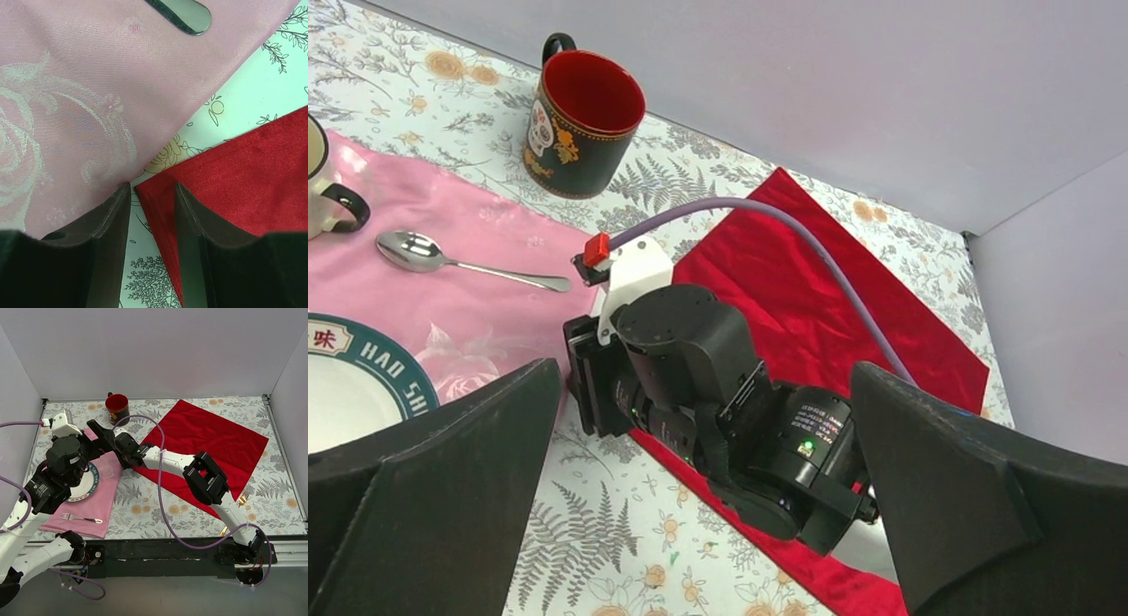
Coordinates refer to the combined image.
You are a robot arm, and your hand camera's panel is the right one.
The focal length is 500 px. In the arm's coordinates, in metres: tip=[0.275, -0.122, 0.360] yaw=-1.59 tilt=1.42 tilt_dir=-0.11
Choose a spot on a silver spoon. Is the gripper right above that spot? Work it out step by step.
Silver spoon: at (463, 263)
Where the gripper would land: (501, 512)
Gap right in the image ≈ -0.079 m
Gap up in the image ≈ 0.210 m
Image right, in the arm's axes = (cos(yaw), sin(yaw)) = (cos(-1.59), sin(-1.59)) = (-0.019, -1.000)
Image up, in the arm's axes = (-sin(yaw), cos(yaw)) = (1.000, -0.019)
Move = gap right × image right + gap up × image up = -0.079 × (-0.019, -1.000) + 0.210 × (1.000, -0.019) = (0.212, 0.075) m
Goal = tip + move = (0.275, -0.122) + (0.212, 0.075) = (0.487, -0.047) m
Distance to move = √(0.212² + 0.075²) = 0.225 m
Lined up (within 0.02 m)? 0.225 ≥ 0.02, so no
